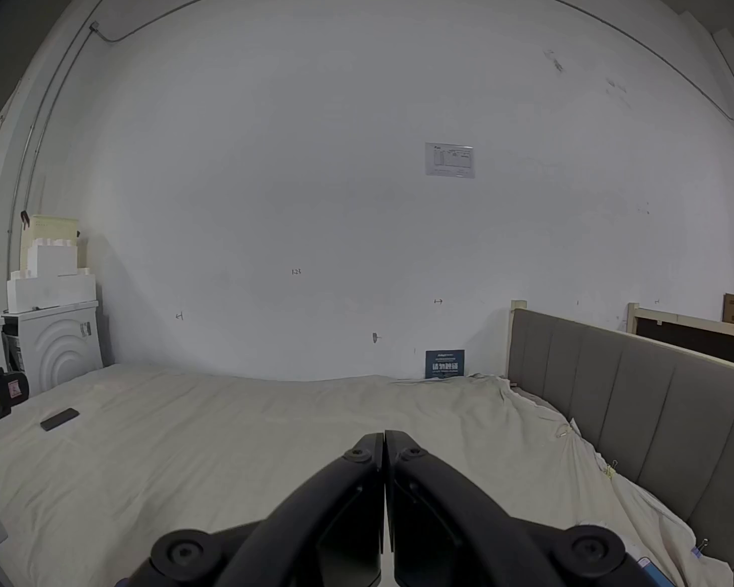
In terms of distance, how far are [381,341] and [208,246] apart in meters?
0.931

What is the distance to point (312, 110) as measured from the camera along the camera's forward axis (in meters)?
1.185

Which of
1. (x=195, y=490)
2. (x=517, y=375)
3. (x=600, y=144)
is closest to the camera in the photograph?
(x=195, y=490)

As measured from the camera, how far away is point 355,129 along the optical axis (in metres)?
1.185

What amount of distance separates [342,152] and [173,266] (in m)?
0.999

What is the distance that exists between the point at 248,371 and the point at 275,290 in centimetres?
40.7

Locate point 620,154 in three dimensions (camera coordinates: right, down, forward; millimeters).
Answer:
(1497, -883, 1121)

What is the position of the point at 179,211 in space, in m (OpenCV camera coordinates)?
(-0.959, -0.425, 1.233)

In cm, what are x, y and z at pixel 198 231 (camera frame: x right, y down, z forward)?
(-82.8, -31.3, 123.4)

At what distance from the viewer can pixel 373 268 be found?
1215mm

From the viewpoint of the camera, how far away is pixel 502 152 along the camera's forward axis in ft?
3.821

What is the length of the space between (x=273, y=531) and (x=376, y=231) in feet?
3.952

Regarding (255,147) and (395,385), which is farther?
(255,147)

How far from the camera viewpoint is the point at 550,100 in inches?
44.54

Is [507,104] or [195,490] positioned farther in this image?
[507,104]

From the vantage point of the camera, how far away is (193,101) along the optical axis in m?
1.194

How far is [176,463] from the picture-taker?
50.8cm

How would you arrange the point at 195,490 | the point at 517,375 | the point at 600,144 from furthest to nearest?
1. the point at 600,144
2. the point at 517,375
3. the point at 195,490

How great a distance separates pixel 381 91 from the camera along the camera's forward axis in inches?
46.00

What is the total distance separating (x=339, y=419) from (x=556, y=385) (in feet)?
2.204

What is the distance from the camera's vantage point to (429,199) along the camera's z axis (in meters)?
1.192

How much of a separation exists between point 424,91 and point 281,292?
1177mm
